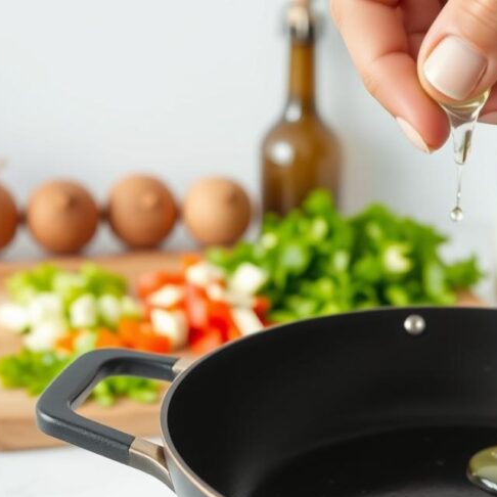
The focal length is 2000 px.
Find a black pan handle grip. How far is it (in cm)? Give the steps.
Location: (93, 431)
Endpoints: (63, 370), (170, 480)
Apparent span = sqrt((170 - 63)^2 + (480 - 370)^2) = 153 px
Physical span ≈ 7.7 cm
Distance = focal length * physical span / apparent span = 2000 * 7.7 / 153 = 100.7 cm
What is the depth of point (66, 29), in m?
1.471
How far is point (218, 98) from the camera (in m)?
1.520
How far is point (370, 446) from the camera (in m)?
1.136
